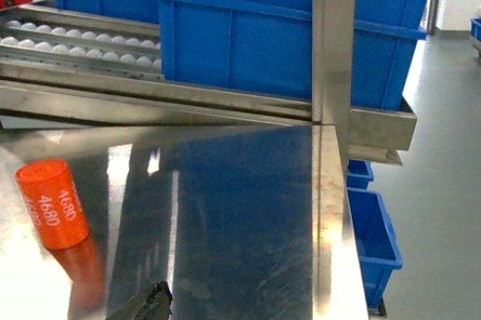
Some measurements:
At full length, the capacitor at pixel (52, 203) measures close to 96 millimetres.
